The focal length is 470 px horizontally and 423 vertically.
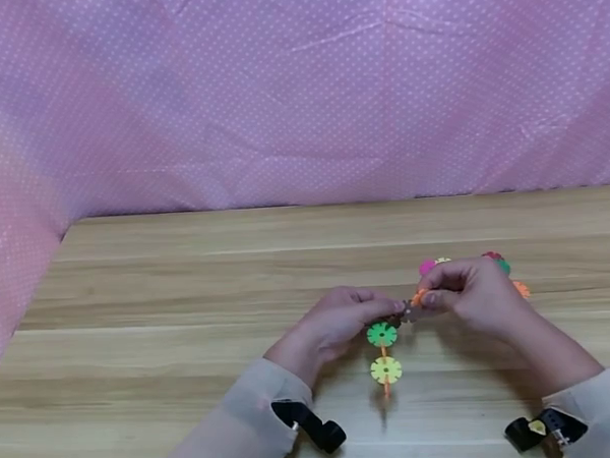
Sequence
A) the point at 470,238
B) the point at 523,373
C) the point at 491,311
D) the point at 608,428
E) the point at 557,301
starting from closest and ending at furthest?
the point at 608,428 → the point at 491,311 → the point at 523,373 → the point at 557,301 → the point at 470,238

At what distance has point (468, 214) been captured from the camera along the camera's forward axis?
742mm

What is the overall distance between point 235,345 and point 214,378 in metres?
0.053

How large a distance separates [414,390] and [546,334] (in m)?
0.169

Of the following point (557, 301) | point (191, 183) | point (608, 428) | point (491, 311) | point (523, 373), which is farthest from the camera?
point (191, 183)

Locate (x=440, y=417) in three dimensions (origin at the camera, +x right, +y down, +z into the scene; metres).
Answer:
(0.151, 0.234, 0.523)

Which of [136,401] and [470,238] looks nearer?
[136,401]

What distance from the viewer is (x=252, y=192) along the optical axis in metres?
0.795

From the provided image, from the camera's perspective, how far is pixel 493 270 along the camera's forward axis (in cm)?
50.9

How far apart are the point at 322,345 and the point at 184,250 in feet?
1.081

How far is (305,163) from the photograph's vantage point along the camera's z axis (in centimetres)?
72.9

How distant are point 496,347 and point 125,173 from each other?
0.612 meters

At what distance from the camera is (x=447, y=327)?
59.9cm

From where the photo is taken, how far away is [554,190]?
2.524ft

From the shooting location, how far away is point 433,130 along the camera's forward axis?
66.0 centimetres

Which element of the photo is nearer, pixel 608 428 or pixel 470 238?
pixel 608 428

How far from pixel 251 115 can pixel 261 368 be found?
1.306ft

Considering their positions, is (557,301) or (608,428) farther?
(557,301)

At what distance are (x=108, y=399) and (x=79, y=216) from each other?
1.248ft

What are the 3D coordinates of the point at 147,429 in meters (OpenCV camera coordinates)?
(-0.186, 0.262, 0.543)

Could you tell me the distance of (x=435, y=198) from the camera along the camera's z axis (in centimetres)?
78.4

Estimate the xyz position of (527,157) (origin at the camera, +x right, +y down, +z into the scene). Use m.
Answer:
(0.325, -0.116, 0.699)

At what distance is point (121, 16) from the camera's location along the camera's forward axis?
57.4 centimetres
